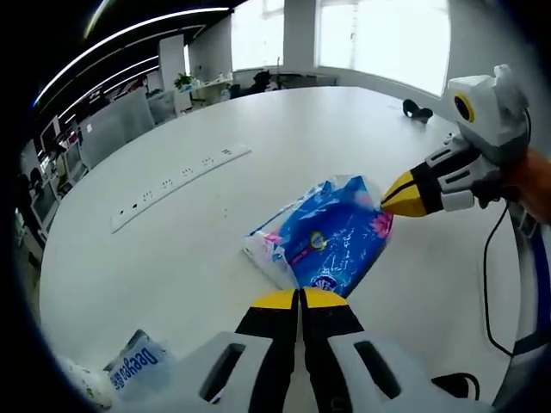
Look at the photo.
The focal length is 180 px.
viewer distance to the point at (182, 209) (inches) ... 8
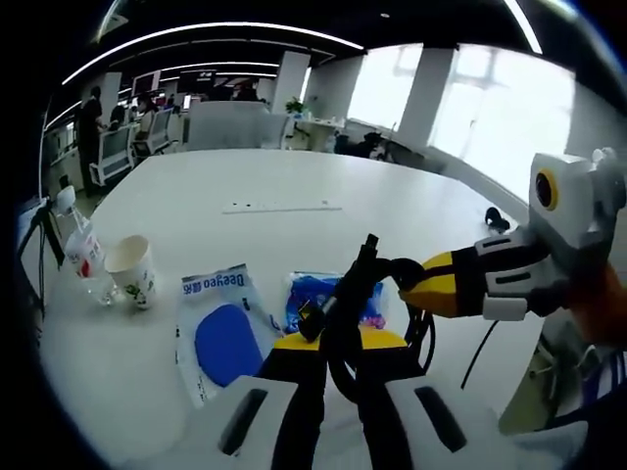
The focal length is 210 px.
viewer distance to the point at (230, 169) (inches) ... 24
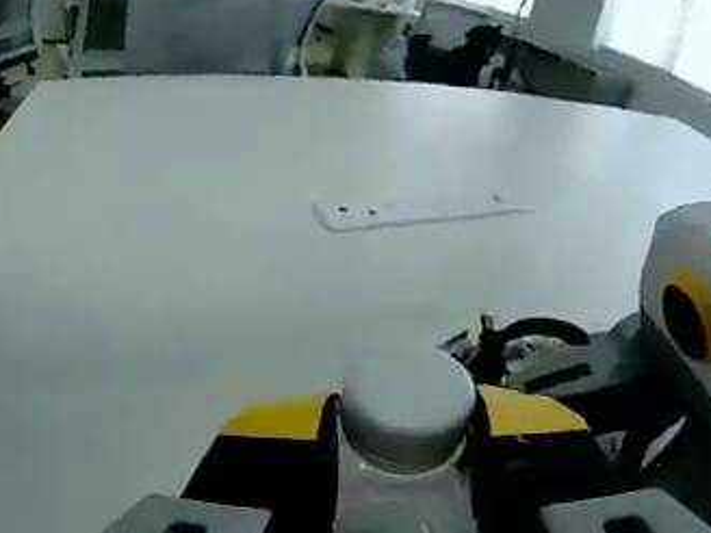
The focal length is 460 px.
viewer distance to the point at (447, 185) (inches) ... 24
